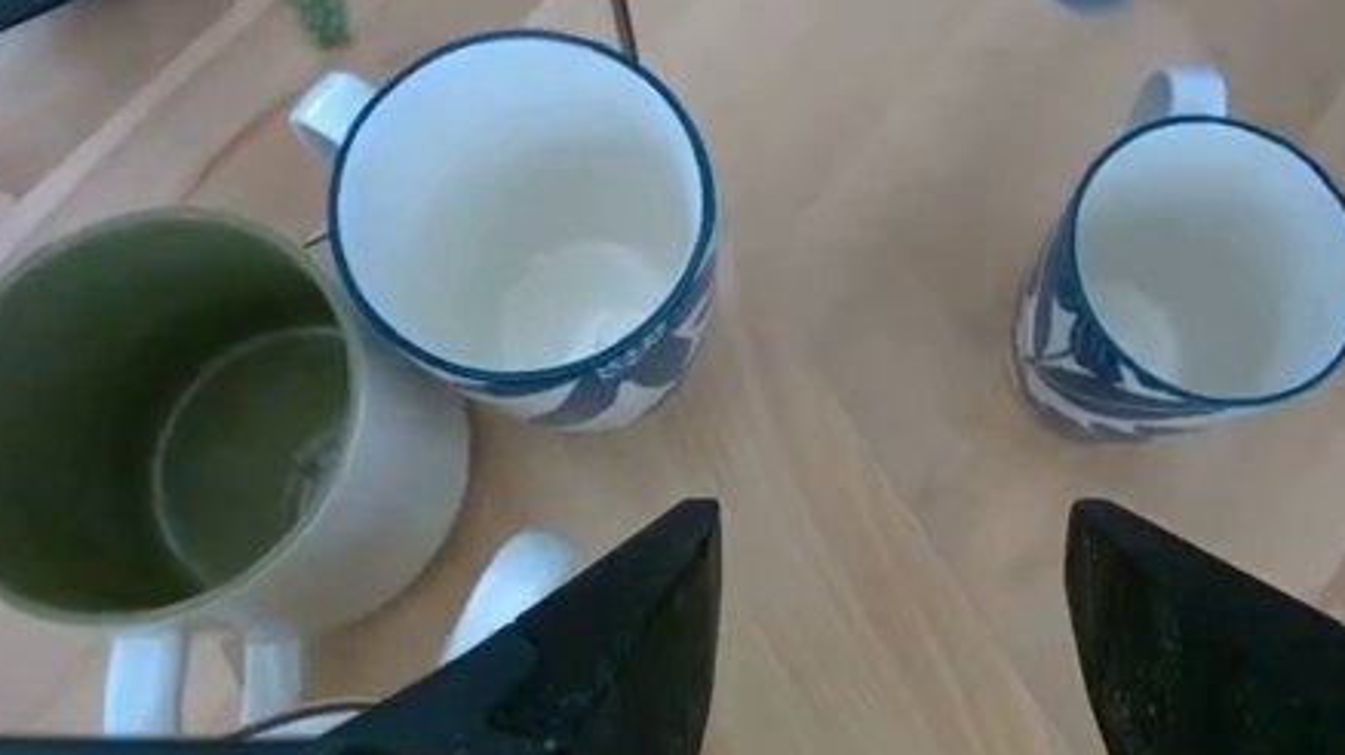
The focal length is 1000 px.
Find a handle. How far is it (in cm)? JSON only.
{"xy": [1180, 90], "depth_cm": 30.0}
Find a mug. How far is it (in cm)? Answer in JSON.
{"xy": [560, 118], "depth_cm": 25.0}
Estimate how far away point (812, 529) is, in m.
0.319
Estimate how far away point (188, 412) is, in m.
0.295
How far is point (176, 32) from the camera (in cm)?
39.4
